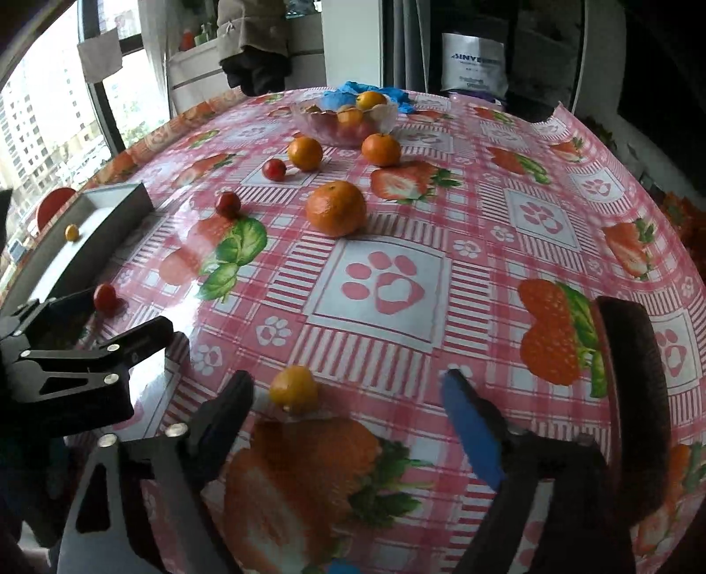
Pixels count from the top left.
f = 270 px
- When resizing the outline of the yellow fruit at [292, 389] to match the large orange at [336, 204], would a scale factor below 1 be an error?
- Yes.
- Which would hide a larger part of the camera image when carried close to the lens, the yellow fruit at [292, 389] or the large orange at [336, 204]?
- The large orange.
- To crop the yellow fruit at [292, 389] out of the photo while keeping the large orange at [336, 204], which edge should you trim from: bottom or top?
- Bottom.
